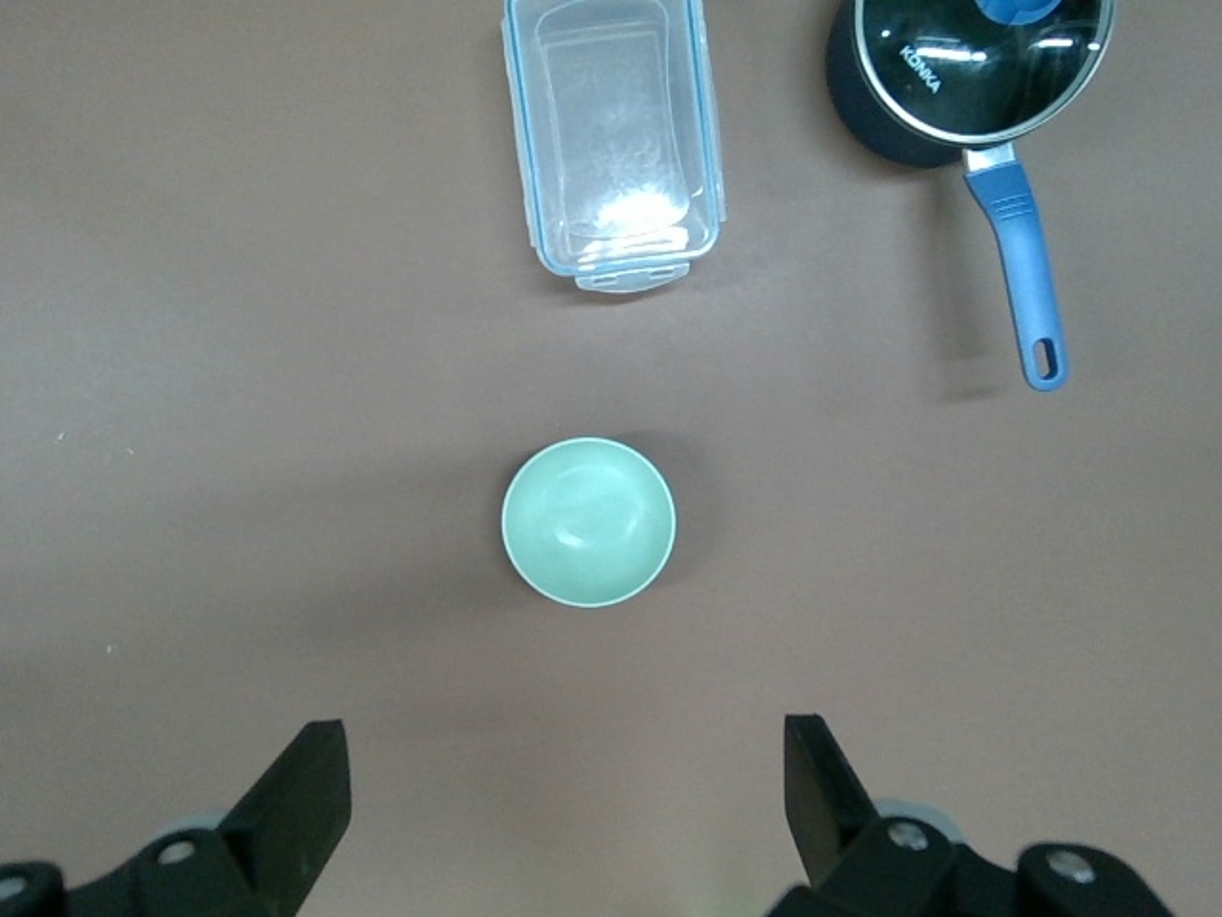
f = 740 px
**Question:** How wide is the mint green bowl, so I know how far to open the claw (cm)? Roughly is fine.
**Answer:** 14

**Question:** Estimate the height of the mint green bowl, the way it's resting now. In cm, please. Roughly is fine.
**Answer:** 3

